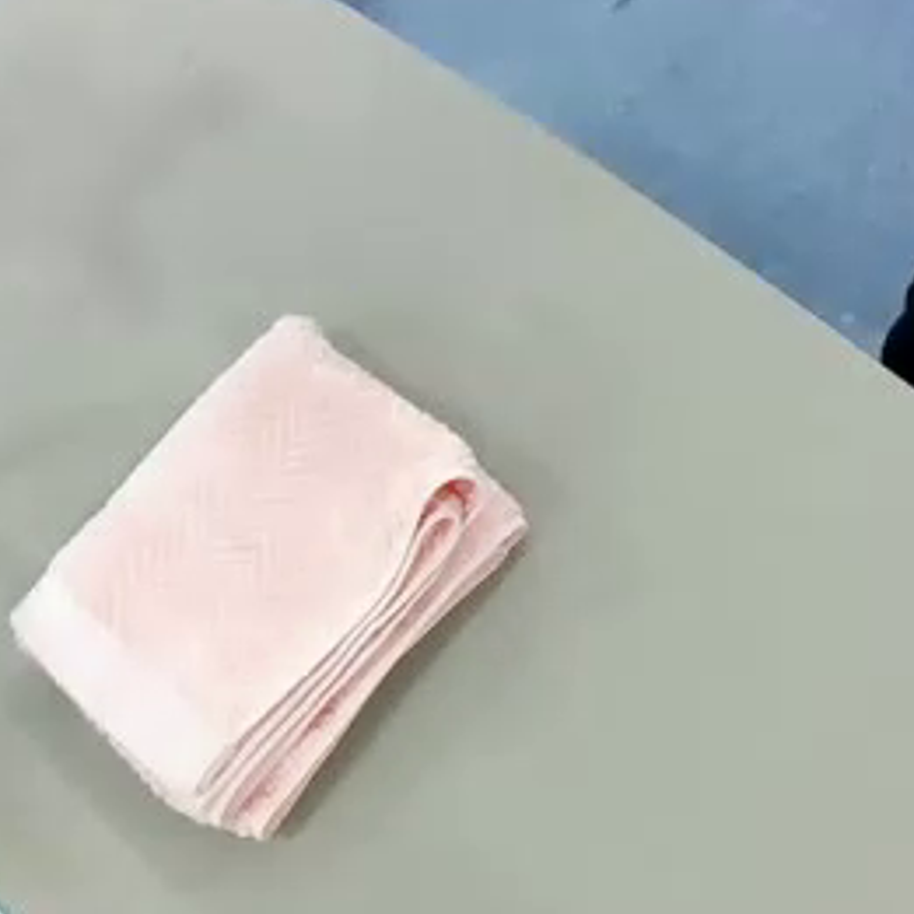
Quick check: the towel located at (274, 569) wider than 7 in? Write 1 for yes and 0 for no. 1
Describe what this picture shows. A folded pale pink towel with a white band lies on a plain grey-green surface, with a blue area beyond the surface's edge.
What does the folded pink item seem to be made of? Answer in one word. Fabric
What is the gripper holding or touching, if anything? The gripper does not appear to be holding or touching anything.
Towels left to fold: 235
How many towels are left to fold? 235 towels
